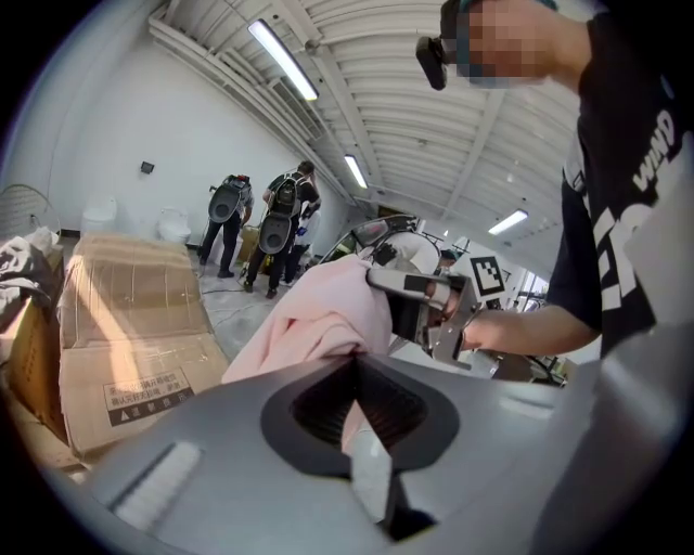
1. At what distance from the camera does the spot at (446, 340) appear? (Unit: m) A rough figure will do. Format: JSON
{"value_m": 0.19}
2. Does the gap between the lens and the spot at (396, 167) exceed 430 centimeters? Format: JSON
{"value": false}
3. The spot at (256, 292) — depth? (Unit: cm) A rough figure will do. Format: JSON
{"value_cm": 190}
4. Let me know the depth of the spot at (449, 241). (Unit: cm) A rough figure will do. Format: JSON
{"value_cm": 382}
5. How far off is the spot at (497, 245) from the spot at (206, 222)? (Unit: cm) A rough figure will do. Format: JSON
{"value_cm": 595}
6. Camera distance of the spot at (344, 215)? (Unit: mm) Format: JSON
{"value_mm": 4849}
